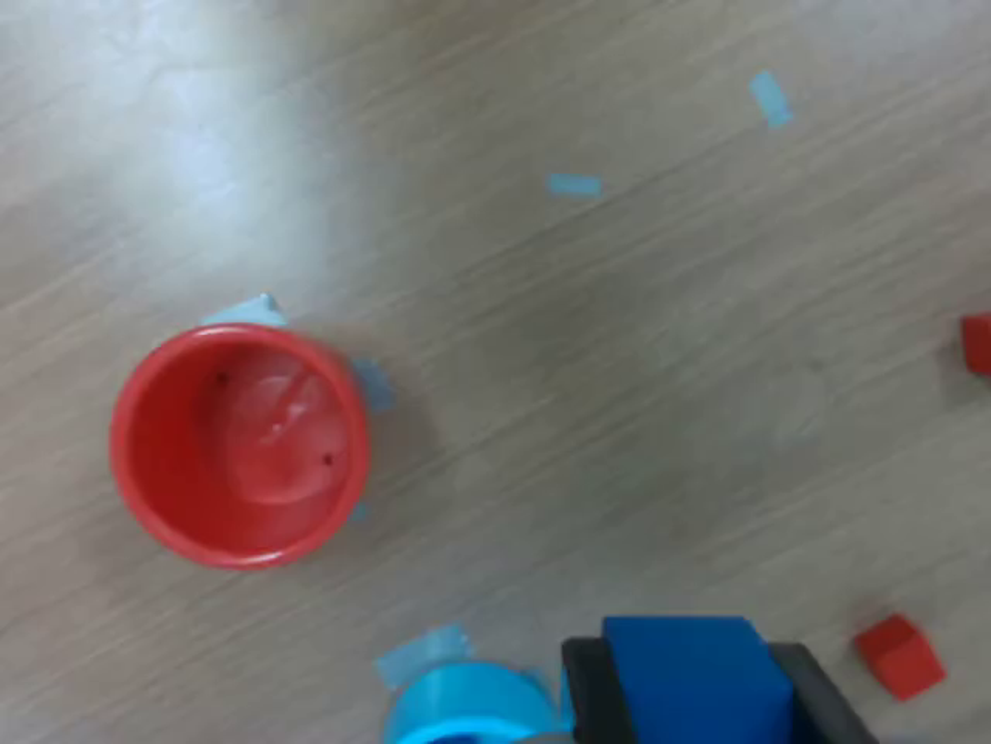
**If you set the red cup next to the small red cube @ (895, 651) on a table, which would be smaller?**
the small red cube

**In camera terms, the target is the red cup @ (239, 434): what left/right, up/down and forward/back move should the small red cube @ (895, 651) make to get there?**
left by 294 millimeters, up by 97 millimeters, back by 4 millimeters

